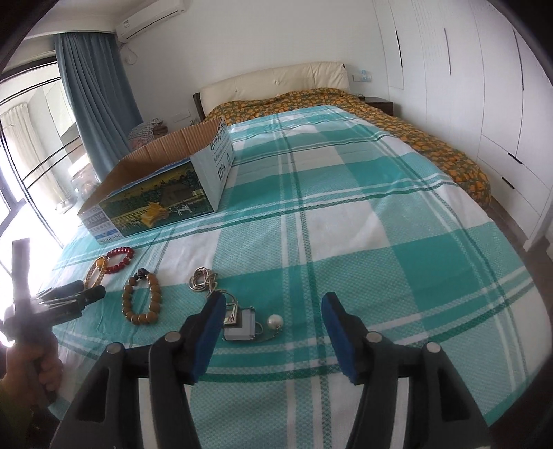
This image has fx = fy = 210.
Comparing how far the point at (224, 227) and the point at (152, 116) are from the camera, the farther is the point at (152, 116).
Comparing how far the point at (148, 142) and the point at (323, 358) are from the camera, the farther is the point at (148, 142).
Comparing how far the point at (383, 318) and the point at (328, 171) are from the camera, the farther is the point at (328, 171).
